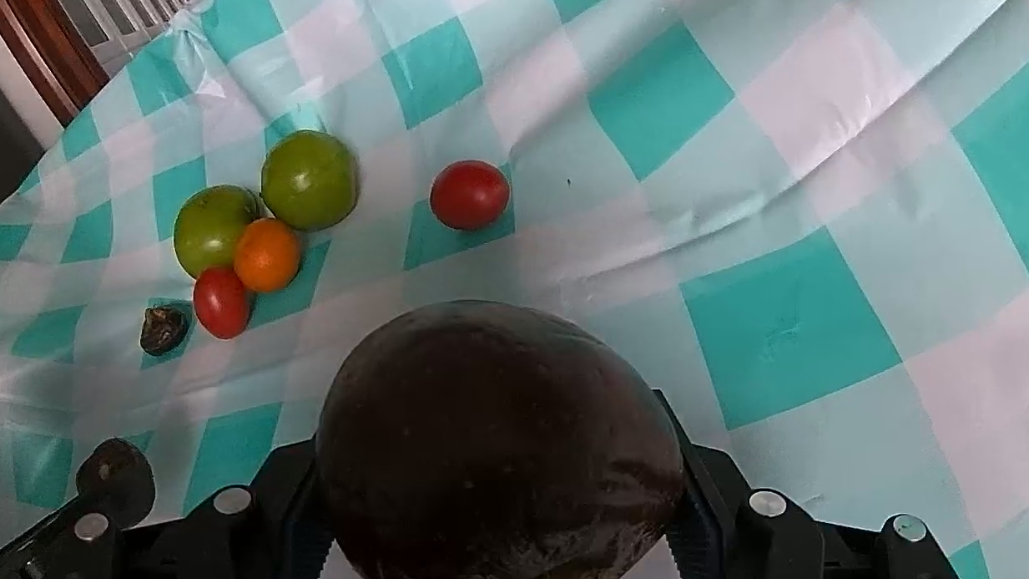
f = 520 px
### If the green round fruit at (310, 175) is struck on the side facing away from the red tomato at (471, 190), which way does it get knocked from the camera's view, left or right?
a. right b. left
a

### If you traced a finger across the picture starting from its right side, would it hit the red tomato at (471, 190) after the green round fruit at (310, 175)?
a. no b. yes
a

